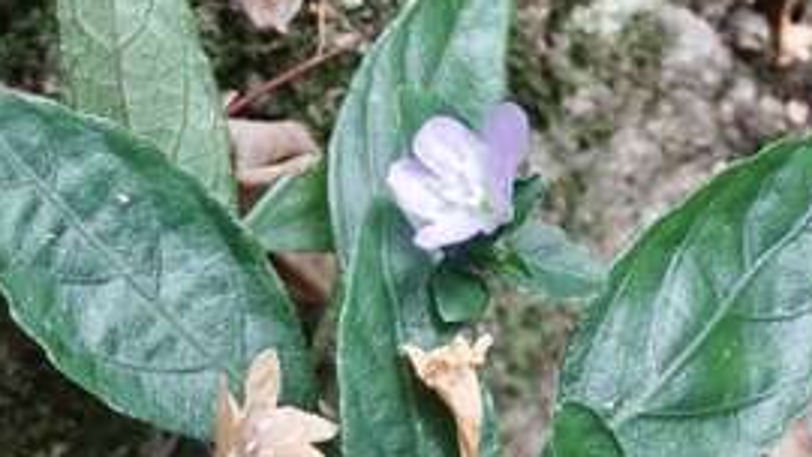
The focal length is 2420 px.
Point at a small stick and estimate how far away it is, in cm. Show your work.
Position in the image: (290, 76)
Endpoints: (227, 112), (359, 37)
Size in the image = sqrt((359 - 227)**2 + (112 - 37)**2) = 152 px
Actual size ~ 2.4 cm
Distance from the camera = focal length * actual size / size in the image = 2420 * 2.4 / 152 = 38.2 cm
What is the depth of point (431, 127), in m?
0.327
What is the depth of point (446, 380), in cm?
31.4
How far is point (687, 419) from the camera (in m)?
0.331
